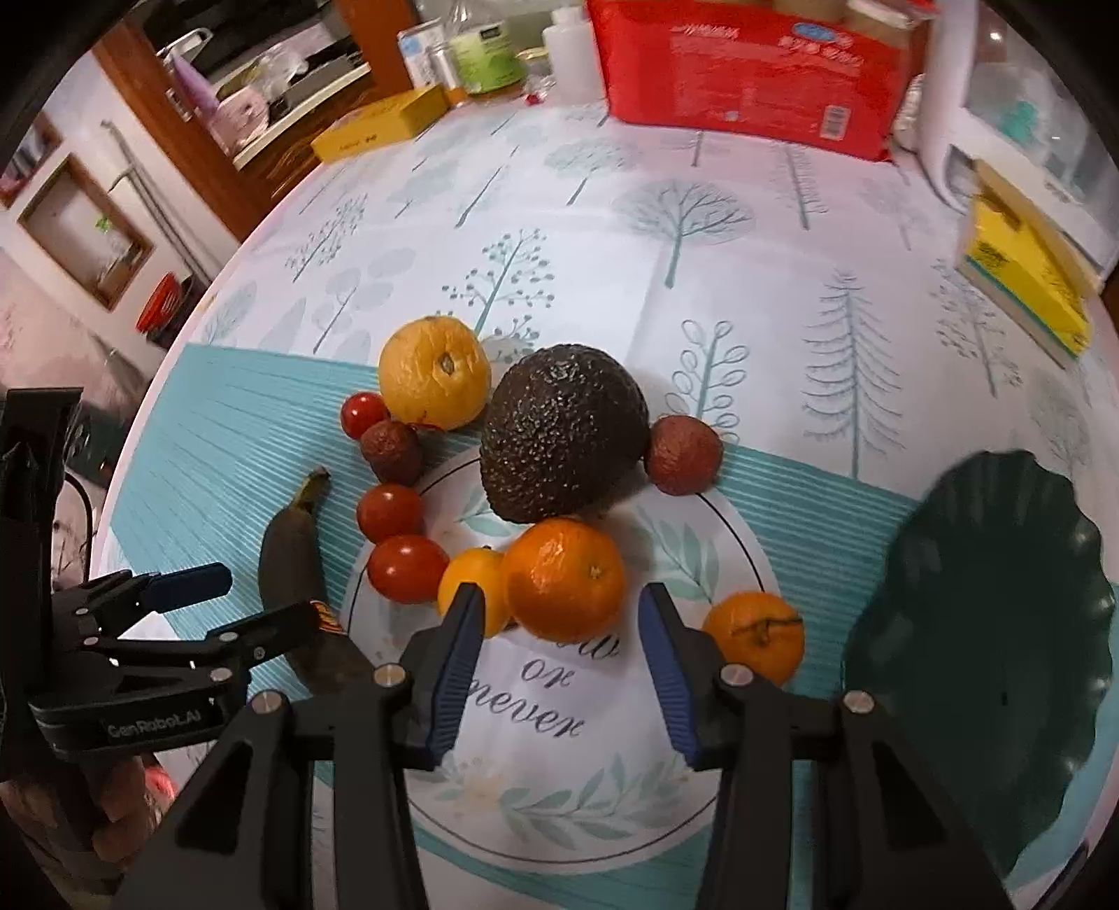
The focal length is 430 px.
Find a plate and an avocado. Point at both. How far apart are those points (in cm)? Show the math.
Plate: pixel (561, 772), depth ≈ 14.3 cm
Avocado: pixel (565, 431), depth ≈ 14.2 cm
Gap across the image ≈ 13.3 cm
Depth gap = 14.3 - 14.2 = 0.1 cm
Straight-line distance = √(gap across the image² + depth gap²) = √(13.3² + 0.1²) = 13.3 cm
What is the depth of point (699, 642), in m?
0.085
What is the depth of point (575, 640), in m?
0.140
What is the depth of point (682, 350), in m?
0.198
